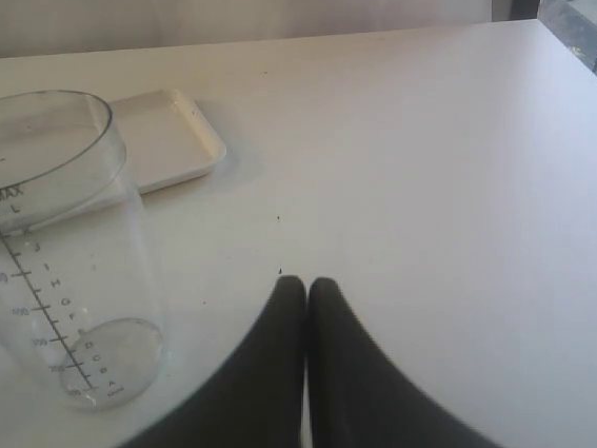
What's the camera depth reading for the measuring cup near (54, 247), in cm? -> 20.6 cm, roughly.
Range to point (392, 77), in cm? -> Roughly 59.2 cm from the viewpoint.
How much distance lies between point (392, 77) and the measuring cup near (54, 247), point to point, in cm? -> Roughly 47.2 cm in a straight line.
